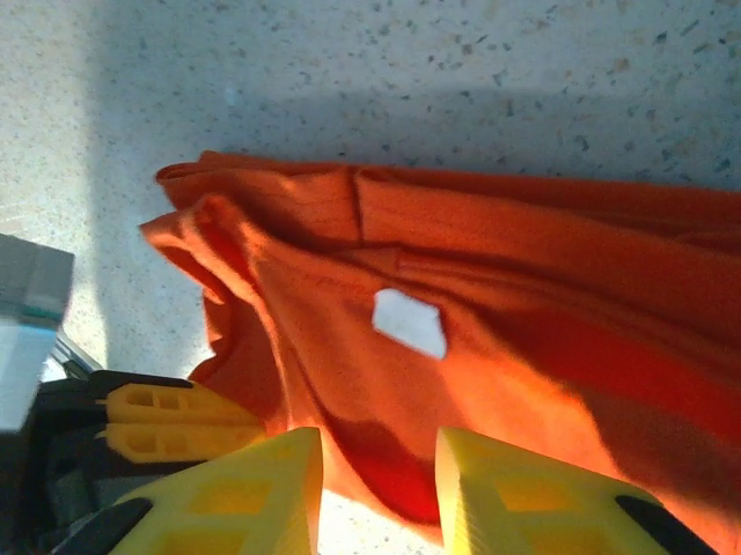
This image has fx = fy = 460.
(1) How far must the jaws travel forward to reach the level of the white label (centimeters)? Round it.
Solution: 5 cm
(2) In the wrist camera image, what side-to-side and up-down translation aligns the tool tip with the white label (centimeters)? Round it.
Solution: Right 1 cm, then up 0 cm
